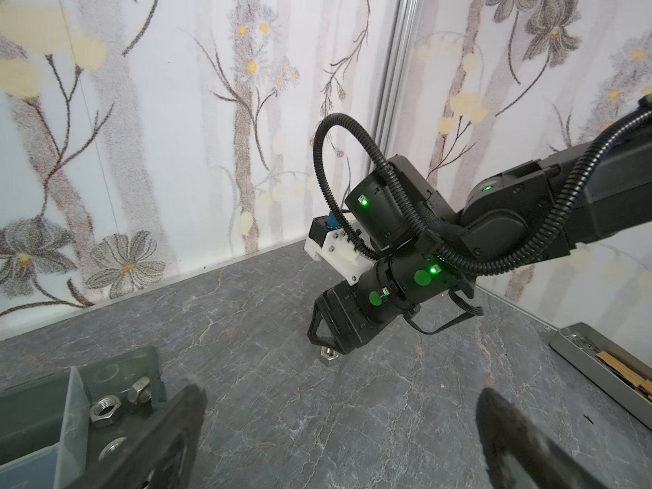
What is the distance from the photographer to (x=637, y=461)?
0.983 feet

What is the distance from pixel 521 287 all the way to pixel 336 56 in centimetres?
60.9

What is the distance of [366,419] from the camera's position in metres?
0.306

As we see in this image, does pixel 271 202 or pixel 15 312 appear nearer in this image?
pixel 15 312

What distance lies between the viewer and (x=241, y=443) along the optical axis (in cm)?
27.2

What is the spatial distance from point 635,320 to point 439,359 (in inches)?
15.45

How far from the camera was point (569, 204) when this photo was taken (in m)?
0.152

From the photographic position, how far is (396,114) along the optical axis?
2.262ft

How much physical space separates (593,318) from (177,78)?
2.667 ft

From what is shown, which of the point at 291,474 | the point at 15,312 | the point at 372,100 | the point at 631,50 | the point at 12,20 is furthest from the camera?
the point at 372,100

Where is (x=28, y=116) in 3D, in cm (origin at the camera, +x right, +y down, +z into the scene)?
(-32.9, -13.3, 31.5)

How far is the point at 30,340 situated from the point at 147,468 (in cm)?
40.7

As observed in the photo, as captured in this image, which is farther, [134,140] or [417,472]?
[134,140]

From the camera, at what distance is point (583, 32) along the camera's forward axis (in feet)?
1.396

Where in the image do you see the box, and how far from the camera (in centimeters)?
(121, 364), 28.6 centimeters

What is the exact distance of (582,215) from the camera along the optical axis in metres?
0.157

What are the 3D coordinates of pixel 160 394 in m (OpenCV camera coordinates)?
(-0.154, 0.131, 0.263)

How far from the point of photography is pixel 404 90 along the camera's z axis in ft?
2.172
